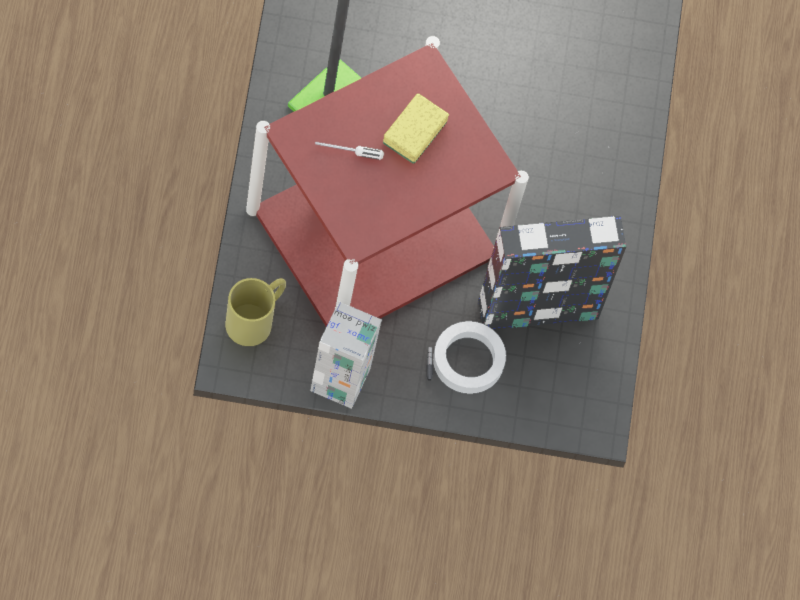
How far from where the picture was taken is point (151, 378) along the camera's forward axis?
604.7cm

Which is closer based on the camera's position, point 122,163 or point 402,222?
point 402,222

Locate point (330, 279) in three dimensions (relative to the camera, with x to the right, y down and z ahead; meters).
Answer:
(-0.107, -0.032, 5.177)

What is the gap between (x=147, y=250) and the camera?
20.155ft

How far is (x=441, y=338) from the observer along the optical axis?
5145 millimetres

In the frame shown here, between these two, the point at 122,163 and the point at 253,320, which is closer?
the point at 253,320

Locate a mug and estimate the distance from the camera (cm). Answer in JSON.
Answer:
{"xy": [252, 310], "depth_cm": 515.5}

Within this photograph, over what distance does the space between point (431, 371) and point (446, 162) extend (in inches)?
14.23

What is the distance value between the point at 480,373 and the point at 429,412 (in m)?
0.10

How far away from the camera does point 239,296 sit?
5.12m

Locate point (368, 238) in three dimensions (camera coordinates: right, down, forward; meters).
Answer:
(-0.046, -0.090, 4.898)

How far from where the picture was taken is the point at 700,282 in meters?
6.22

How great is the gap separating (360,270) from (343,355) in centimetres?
27.7

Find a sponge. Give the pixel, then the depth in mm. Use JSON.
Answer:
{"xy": [415, 128], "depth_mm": 4944}

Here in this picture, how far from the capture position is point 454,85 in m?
5.01

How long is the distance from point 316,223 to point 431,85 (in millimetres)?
338

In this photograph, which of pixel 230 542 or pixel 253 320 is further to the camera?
pixel 230 542

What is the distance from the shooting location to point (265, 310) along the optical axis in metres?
5.15

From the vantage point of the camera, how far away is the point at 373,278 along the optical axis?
518.4 cm
